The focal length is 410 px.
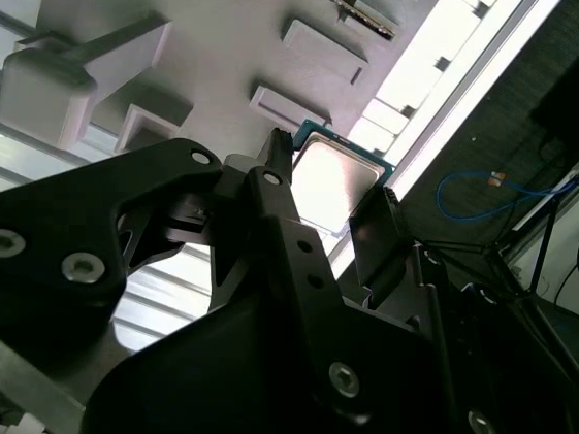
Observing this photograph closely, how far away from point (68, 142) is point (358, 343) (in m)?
0.141

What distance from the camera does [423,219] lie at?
1369 mm

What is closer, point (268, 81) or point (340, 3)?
point (340, 3)

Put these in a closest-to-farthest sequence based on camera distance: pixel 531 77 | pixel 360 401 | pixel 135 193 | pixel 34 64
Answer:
1. pixel 360 401
2. pixel 135 193
3. pixel 34 64
4. pixel 531 77

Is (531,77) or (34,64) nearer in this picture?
(34,64)

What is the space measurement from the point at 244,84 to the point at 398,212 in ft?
0.594

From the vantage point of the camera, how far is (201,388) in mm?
61

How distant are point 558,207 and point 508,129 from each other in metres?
0.272

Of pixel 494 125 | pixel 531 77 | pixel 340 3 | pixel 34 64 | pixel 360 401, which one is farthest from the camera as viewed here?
pixel 494 125

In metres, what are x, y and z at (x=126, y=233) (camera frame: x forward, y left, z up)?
(0.092, 0.037, -0.004)

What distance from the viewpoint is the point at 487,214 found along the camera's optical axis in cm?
134.9

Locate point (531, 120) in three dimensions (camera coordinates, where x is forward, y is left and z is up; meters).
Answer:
(1.164, -0.709, 0.284)

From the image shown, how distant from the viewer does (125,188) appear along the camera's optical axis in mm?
86

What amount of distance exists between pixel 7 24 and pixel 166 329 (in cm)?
29.6

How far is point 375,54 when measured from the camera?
26.8cm

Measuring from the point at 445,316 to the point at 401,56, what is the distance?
231 mm

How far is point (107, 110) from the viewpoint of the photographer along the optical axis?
296mm

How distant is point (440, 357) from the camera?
0.080 m

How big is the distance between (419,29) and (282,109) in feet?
0.349

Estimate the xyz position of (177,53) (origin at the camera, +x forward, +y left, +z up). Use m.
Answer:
(0.270, 0.075, 0.110)

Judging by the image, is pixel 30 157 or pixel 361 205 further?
pixel 30 157

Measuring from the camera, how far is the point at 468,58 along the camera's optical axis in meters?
0.277

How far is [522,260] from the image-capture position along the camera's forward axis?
1261mm
